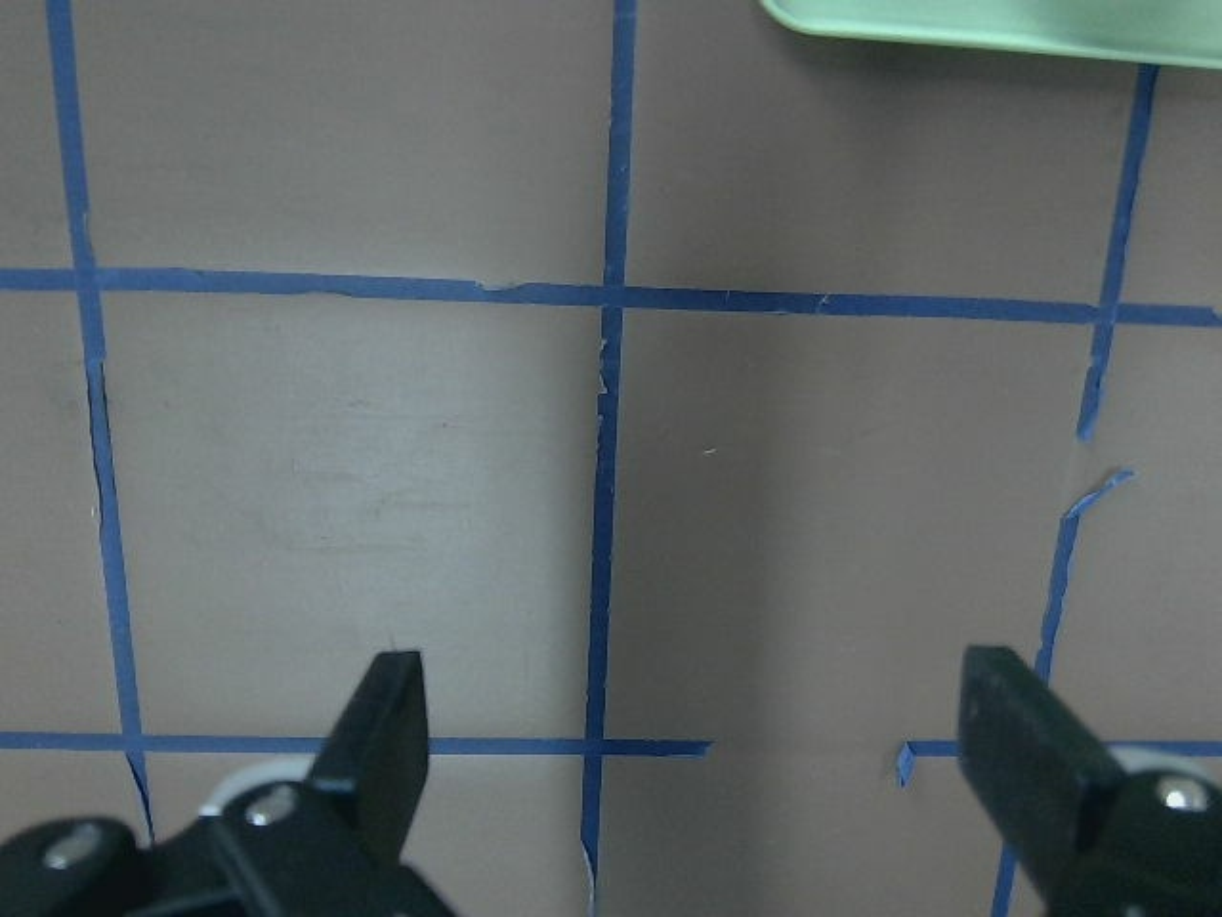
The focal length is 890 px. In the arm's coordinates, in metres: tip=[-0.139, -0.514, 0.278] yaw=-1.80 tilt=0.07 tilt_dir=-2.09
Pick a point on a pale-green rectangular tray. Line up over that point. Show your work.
Pale-green rectangular tray: at (1114, 29)
Going straight down, the gripper lands at: (623, 407)
Offset right in the image ≈ 0.223 m
Offset up in the image ≈ 0.165 m
Image right, in the arm's axes = (cos(yaw), sin(yaw)) = (cos(-1.80), sin(-1.80)) = (-0.227, -0.974)
Image up, in the arm's axes = (-sin(yaw), cos(yaw)) = (0.974, -0.227)
Move = offset right · image right + offset up · image up = 0.223 · (-0.227, -0.974) + 0.165 · (0.974, -0.227) = (0.110, -0.255) m
Target = tip + move = (-0.139, -0.514) + (0.110, -0.255) = (-0.029, -0.769) m
Distance to move = √(0.110² + (-0.255)²) = 0.278 m
Lined up before moving (within 0.02 m)? 0.278 ≥ 0.02, so no
